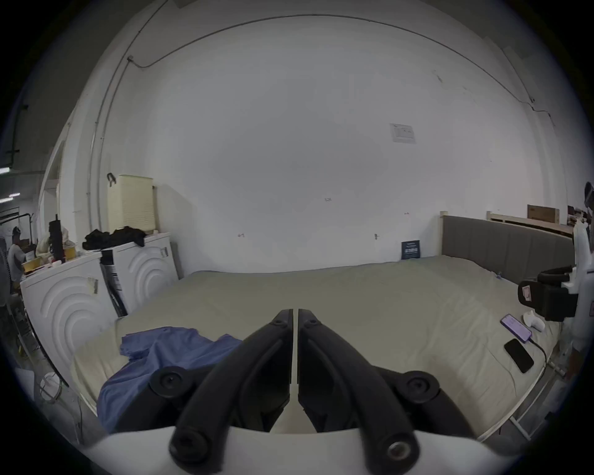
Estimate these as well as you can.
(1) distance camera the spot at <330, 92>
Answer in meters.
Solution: Roughly 1.023m.
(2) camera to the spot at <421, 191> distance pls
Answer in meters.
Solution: Roughly 1.113m.
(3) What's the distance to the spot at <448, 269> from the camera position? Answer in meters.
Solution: Roughly 0.792m.
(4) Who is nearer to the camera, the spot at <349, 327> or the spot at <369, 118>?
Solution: The spot at <349, 327>.
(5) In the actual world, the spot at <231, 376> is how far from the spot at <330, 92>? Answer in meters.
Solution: Roughly 1.546m.
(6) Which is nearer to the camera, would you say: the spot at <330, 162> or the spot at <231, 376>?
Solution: The spot at <231, 376>.
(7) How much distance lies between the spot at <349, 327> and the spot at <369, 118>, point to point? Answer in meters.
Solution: Roughly 1.360m.
